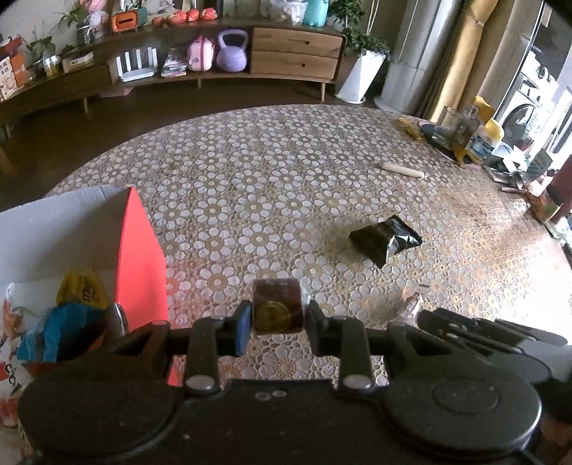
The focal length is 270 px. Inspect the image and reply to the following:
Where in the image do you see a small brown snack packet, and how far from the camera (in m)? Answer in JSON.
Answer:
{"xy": [275, 297], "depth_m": 0.131}

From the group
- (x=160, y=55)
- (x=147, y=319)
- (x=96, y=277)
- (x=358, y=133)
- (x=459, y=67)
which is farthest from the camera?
(x=160, y=55)

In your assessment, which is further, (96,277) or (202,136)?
(202,136)

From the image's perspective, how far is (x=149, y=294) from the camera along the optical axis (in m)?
0.18

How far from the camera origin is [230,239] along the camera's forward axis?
28.7 cm

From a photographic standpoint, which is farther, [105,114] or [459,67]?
[105,114]

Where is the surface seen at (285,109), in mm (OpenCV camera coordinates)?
(10, -255, 461)

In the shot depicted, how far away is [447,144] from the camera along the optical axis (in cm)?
47.1

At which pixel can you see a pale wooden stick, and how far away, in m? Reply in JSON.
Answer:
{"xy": [402, 169], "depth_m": 0.386}

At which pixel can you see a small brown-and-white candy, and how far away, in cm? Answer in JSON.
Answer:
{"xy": [411, 302], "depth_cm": 25.4}

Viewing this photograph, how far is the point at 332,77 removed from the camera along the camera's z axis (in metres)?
1.37

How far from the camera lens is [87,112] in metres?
1.27

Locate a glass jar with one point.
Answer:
(456, 125)

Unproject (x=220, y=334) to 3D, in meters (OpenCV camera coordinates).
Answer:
(-0.023, 0.034, 0.094)

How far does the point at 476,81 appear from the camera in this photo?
105.5 centimetres

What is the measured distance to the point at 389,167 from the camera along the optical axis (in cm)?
38.7

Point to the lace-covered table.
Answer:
(250, 179)

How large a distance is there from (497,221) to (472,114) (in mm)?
219

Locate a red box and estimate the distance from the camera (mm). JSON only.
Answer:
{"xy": [138, 258], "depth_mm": 169}

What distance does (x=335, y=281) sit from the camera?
0.27 meters

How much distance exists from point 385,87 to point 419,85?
0.27m

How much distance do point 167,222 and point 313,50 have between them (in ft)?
4.73

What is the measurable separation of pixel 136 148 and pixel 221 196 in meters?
0.19
